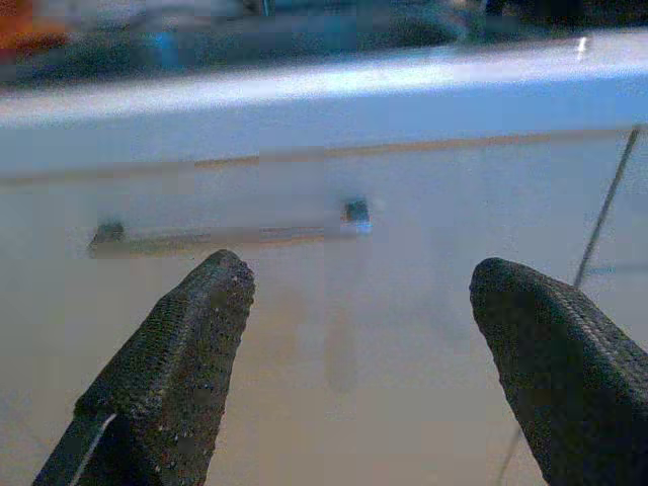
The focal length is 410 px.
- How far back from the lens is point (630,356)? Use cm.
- 6.2cm
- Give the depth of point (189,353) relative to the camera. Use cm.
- 6.8cm
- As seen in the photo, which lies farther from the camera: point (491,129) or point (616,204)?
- point (616,204)
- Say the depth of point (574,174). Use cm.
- 28.6cm
